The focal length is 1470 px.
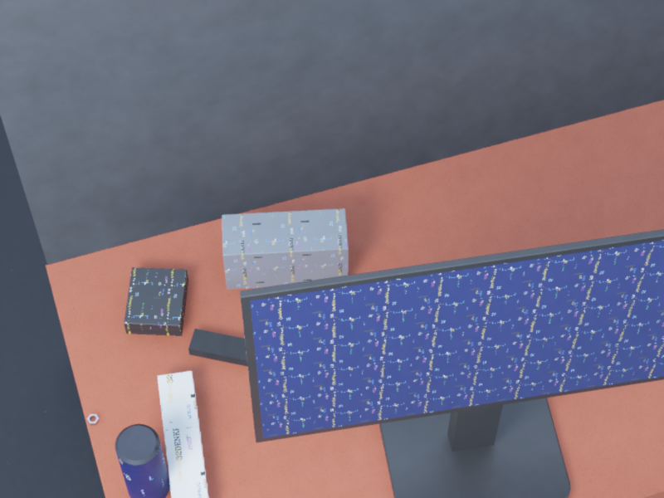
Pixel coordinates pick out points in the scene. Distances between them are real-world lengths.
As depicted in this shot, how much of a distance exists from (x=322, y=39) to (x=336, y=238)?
1.558 ft

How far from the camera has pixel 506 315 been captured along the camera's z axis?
1.548 metres

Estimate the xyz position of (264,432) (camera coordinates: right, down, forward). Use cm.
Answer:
(-7.8, 21.0, 168.7)

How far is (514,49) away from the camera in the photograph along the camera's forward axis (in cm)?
246.6

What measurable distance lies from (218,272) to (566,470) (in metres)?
0.537

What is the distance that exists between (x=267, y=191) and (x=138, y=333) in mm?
684

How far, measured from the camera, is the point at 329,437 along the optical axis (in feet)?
6.142

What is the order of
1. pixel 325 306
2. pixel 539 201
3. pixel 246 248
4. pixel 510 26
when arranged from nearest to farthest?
1. pixel 325 306
2. pixel 246 248
3. pixel 539 201
4. pixel 510 26

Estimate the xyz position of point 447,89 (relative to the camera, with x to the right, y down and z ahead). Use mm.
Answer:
(197, -272, 2500)

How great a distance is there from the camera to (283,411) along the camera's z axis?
165.0 centimetres

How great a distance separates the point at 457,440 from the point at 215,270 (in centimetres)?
42.0

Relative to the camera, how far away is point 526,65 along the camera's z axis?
251.7cm

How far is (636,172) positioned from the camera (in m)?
2.092

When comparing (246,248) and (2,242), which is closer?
(246,248)

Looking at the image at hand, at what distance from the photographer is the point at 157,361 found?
193.1cm

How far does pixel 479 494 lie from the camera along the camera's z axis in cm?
182.0

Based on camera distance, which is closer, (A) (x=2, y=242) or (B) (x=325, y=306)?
(B) (x=325, y=306)
